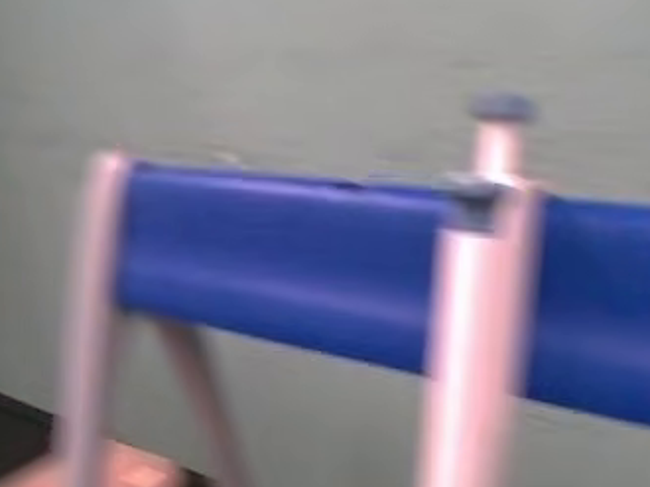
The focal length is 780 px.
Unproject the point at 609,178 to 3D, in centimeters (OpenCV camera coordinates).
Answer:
(22.5, -5.1, 62.0)

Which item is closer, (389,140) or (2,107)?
(389,140)

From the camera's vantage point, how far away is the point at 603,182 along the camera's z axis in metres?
0.624

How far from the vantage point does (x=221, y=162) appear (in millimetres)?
872

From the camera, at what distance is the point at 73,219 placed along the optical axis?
1073 millimetres

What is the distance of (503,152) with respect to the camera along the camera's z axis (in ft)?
0.814

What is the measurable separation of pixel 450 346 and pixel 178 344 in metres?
0.221

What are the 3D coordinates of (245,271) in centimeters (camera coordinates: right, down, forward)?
(-3.4, 1.2, 33.2)

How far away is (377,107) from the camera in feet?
2.402

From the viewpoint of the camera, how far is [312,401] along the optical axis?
34.83 inches

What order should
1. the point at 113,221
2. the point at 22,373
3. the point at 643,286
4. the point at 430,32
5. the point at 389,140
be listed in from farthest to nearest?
1. the point at 22,373
2. the point at 389,140
3. the point at 430,32
4. the point at 113,221
5. the point at 643,286

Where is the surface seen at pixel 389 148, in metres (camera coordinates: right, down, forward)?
(0.060, -0.088, 0.736)

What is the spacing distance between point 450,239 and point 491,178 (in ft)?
0.074

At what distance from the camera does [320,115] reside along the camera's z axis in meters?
0.773

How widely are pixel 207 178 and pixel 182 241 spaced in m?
0.031

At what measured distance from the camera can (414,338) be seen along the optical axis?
0.940 feet

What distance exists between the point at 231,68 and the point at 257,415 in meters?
0.415

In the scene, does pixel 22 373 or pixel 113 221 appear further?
pixel 22 373

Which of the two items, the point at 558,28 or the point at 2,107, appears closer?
the point at 558,28

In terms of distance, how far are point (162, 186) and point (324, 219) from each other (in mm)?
91

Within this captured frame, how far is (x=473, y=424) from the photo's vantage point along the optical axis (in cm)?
24.2

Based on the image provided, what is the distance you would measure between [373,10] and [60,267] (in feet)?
2.129

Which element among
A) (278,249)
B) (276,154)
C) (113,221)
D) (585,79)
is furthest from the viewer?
(276,154)
